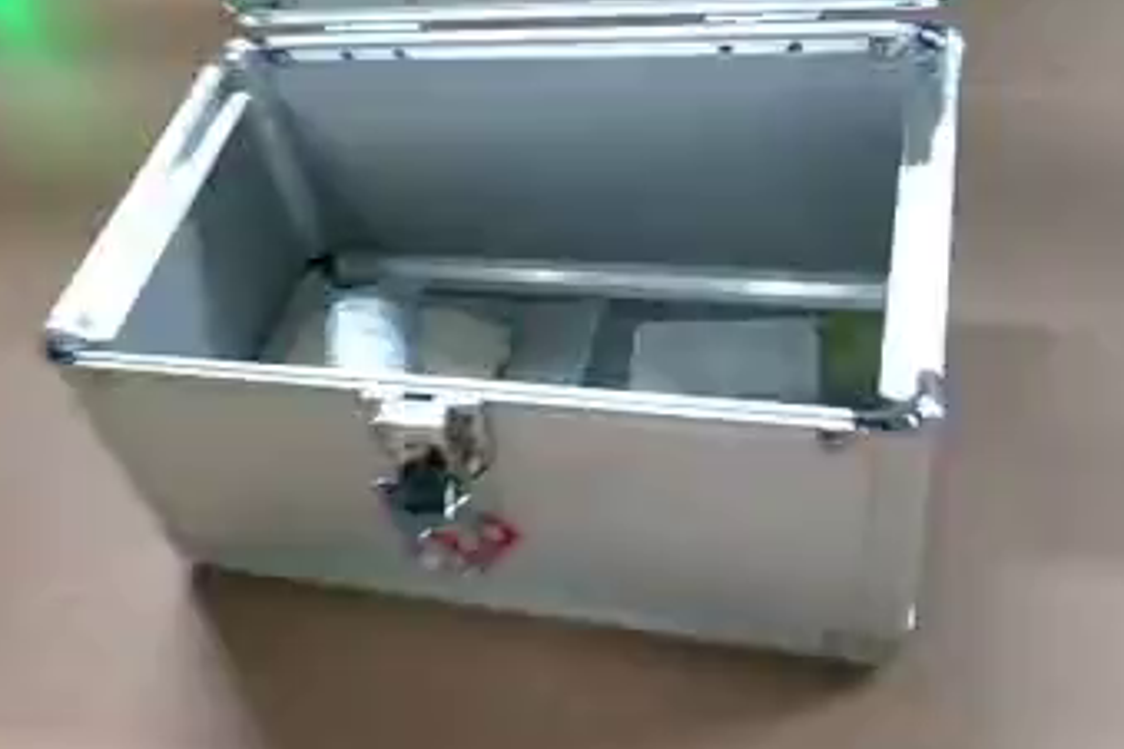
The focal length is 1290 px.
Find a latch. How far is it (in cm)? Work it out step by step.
Position in the image: (432, 439)
Opposite edges: (381, 496), (490, 466)
Span in pixels = √((490 - 381)² + (496 - 466)²) = 113 px
Real span ≈ 3.2 cm
Distance = focal length × real span / span in pixels = 1290 × 3.2 / 113 = 36.5 cm
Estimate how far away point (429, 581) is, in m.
0.425
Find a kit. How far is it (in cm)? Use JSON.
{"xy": [515, 283], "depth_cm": 51.4}
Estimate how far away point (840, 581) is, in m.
0.354
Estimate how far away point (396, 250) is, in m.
0.531
